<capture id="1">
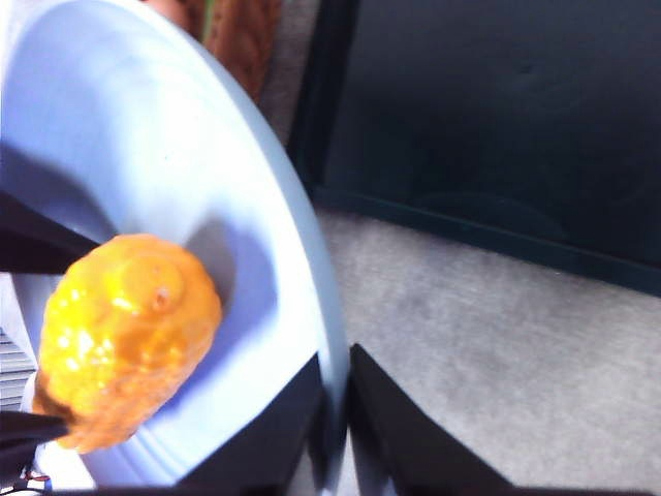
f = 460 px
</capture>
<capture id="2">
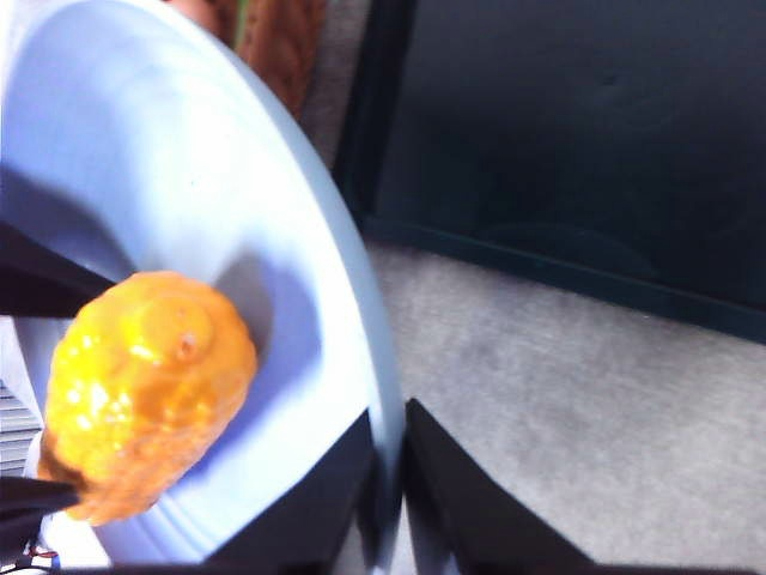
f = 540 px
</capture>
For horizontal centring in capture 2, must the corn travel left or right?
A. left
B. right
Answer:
B
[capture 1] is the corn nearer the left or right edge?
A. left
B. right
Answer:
A
